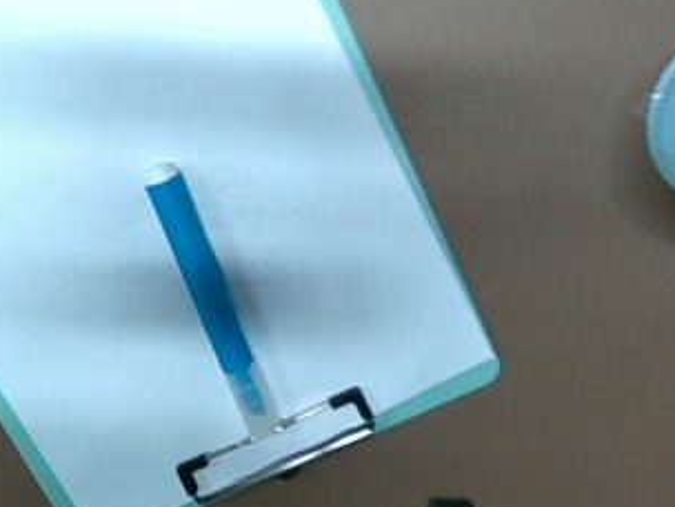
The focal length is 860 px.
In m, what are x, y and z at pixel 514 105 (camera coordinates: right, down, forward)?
(0.075, -0.064, 0.377)

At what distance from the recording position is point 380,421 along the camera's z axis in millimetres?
414

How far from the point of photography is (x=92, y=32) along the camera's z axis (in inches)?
13.59

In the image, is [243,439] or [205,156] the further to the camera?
[243,439]

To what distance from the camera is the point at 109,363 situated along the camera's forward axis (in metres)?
0.390

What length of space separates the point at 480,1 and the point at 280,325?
0.165 metres

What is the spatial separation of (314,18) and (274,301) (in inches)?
4.94

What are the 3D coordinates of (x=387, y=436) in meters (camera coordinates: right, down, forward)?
(0.023, 0.087, 0.419)

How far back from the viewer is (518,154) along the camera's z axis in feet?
1.259

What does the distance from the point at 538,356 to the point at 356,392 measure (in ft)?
0.283

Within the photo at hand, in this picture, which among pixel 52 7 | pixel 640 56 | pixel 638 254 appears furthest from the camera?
pixel 638 254

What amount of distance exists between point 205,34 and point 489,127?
0.422ft

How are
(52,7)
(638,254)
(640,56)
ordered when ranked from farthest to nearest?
1. (638,254)
2. (640,56)
3. (52,7)

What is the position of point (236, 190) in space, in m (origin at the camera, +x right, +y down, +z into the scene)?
(-0.045, -0.028, 0.373)

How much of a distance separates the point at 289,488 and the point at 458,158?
0.580 feet

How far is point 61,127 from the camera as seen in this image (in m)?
0.356

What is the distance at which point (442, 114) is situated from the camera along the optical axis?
1.230 feet

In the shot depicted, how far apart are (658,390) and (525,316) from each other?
7.6cm

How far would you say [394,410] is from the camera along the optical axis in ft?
1.357

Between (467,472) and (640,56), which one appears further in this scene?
(467,472)

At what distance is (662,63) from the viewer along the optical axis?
1.243ft

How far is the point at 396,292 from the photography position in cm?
39.5
